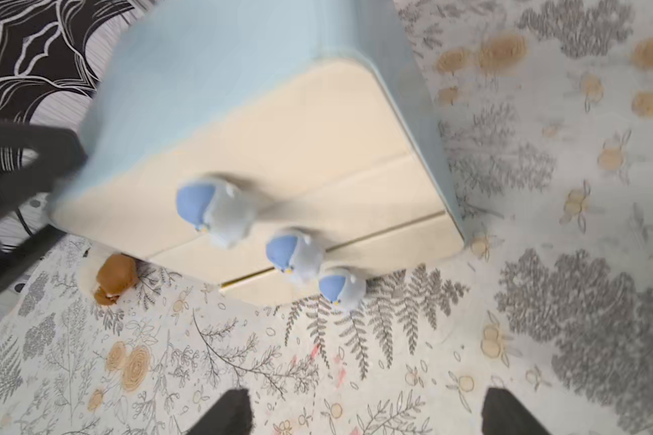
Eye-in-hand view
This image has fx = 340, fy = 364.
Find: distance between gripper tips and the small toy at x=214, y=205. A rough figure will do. About 9 centimetres
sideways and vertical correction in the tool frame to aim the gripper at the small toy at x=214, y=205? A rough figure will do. 6 centimetres to the left; 3 centimetres up
